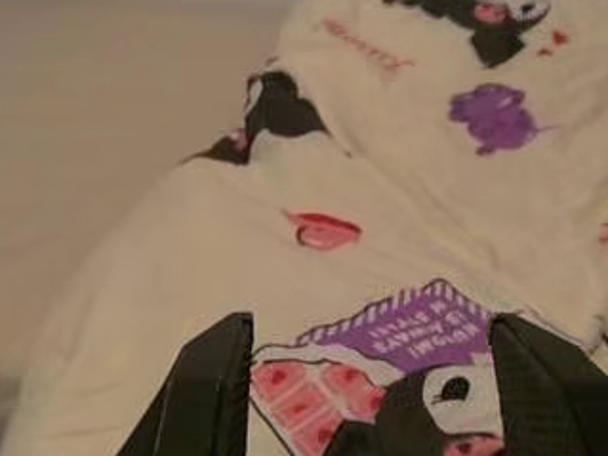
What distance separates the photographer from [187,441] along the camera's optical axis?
79mm

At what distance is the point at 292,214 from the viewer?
2.111 feet

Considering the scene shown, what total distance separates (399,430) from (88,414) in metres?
0.188

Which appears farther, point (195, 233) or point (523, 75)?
point (523, 75)

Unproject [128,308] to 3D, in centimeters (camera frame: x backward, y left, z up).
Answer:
(-54.9, 12.4, -5.7)

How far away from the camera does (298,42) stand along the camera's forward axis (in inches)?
38.51

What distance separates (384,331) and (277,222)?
6.22 inches

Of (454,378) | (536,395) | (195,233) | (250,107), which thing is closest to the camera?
(536,395)

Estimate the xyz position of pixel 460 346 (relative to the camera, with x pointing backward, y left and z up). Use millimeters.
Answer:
(-498, -101, -76)

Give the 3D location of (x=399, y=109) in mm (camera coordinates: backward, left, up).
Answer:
(-823, -100, 124)

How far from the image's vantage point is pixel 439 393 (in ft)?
1.497

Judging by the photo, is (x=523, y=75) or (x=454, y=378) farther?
(x=523, y=75)

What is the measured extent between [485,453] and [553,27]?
26.64 inches

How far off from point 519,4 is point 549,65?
0.533ft

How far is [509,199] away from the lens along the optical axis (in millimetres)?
672

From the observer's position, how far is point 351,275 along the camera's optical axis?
572 millimetres

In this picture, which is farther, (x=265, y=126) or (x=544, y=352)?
(x=265, y=126)

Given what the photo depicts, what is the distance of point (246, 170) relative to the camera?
720mm

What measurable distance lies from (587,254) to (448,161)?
18.0 cm

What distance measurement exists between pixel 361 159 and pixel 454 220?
121 mm

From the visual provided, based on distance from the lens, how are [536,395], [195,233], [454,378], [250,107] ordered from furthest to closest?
[250,107], [195,233], [454,378], [536,395]

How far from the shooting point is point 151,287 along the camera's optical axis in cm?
56.7

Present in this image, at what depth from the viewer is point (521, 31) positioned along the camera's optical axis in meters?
0.953
